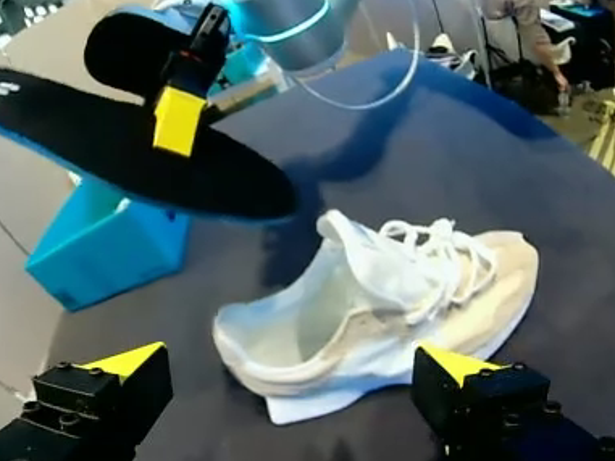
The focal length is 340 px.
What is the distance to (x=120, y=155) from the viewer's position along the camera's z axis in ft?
0.473

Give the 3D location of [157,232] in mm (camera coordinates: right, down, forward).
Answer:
(-234, 5, 498)

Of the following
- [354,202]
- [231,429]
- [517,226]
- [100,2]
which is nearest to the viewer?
[231,429]

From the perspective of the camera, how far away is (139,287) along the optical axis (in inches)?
20.96

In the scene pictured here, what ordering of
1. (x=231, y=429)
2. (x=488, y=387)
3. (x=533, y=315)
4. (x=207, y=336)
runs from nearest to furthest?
(x=488, y=387) → (x=533, y=315) → (x=231, y=429) → (x=207, y=336)

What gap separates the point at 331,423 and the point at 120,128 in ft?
0.917

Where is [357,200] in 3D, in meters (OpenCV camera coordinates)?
(0.071, -0.042, 0.482)

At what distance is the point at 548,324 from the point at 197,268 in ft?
1.540

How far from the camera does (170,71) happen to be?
20.9 centimetres

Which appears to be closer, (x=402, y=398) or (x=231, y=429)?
(x=402, y=398)

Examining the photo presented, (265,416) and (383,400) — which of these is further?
(265,416)

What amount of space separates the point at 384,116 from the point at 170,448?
2.134 ft

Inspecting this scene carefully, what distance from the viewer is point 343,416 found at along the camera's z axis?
0.270 m

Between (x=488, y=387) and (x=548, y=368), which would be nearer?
(x=488, y=387)

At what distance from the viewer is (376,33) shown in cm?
191.7

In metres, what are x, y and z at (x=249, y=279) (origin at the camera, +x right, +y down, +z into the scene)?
(-0.077, 0.066, 0.447)

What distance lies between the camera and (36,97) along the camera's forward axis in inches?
4.92

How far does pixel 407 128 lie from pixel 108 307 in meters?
0.623

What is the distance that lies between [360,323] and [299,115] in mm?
686

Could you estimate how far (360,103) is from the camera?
28.60 inches

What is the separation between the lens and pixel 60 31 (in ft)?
5.662

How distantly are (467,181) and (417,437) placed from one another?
326mm

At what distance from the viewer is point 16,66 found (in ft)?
4.910
